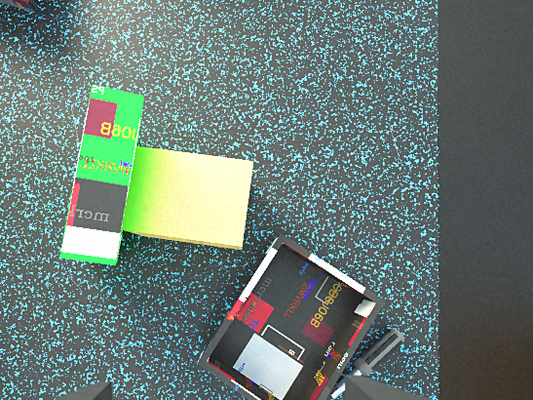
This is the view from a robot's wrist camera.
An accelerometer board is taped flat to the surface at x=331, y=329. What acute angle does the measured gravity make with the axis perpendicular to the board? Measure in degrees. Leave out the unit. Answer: 0
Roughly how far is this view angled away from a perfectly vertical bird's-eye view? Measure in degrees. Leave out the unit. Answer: 9
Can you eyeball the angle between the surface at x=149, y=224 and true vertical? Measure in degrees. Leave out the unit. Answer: 90
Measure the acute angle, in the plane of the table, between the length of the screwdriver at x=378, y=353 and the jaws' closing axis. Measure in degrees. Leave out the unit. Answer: 40
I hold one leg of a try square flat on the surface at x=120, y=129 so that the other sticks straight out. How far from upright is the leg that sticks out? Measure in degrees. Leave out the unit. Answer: 15
